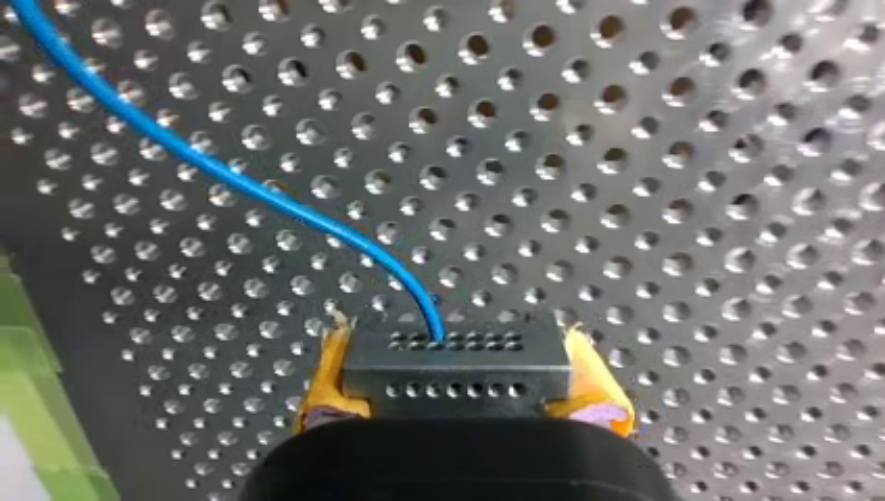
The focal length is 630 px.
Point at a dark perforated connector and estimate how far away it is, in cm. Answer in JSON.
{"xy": [456, 370], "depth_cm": 11.1}
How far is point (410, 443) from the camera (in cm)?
8.4
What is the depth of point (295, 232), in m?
0.236
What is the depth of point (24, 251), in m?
0.259
